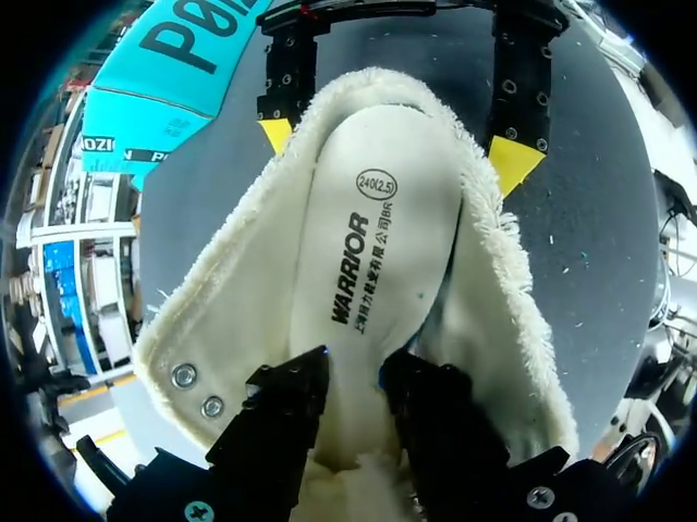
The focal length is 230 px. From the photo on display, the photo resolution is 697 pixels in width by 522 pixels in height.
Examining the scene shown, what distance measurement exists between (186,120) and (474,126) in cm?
25.4

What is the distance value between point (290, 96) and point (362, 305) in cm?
9.5

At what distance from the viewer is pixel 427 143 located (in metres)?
0.075

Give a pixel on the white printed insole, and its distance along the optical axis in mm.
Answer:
(376, 250), 86 mm

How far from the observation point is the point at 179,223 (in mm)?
209

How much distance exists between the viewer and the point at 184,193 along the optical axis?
0.657ft

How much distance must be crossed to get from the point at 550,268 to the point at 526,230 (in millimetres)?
23

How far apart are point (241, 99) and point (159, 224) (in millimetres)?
218

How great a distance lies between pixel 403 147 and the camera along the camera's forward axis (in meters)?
0.077

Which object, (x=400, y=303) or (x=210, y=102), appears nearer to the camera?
(x=400, y=303)

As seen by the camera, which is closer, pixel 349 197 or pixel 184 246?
pixel 349 197

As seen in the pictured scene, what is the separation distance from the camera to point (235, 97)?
159mm

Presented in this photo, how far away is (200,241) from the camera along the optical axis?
18.7cm

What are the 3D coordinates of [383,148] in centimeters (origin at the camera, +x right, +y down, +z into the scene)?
(1.1, -4.4, 7.8)

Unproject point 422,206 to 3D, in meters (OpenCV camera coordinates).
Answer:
(0.025, -0.022, 0.080)

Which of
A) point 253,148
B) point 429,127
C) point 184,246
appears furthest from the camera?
point 184,246

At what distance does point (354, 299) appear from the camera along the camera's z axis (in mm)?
92

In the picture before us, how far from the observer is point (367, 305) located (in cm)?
9.1
